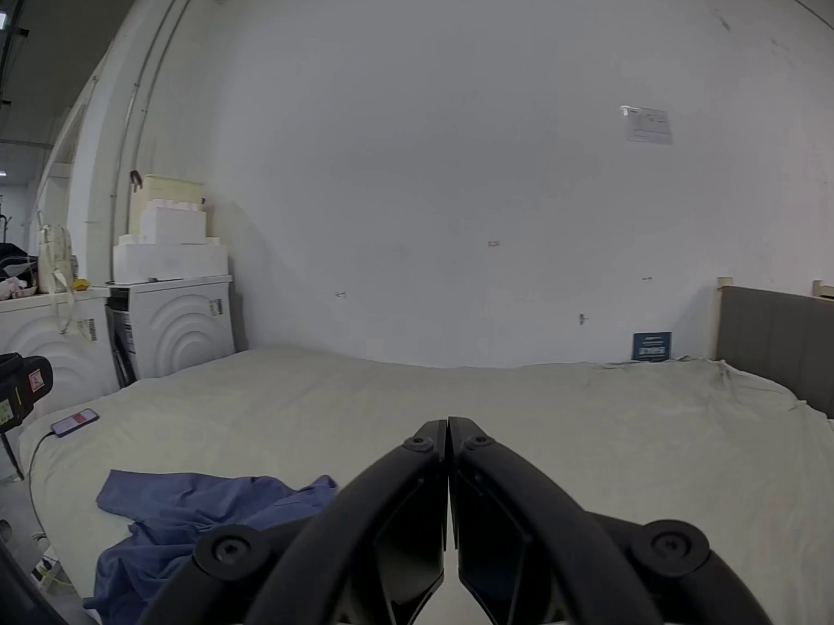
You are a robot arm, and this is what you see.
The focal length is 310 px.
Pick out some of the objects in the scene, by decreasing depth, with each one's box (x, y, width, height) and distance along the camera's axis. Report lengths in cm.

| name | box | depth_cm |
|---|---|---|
| dark blue box | [632, 332, 40, 29] | 107.5 |
| white paper sign | [621, 106, 52, 39] | 100.7 |

